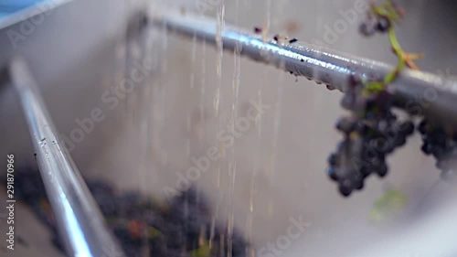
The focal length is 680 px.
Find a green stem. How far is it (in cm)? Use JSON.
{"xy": [398, 53], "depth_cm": 92.7}
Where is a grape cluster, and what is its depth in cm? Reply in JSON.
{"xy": [366, 137], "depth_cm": 86.1}
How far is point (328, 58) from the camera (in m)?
0.934
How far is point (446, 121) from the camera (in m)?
0.749
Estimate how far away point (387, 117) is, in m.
0.835
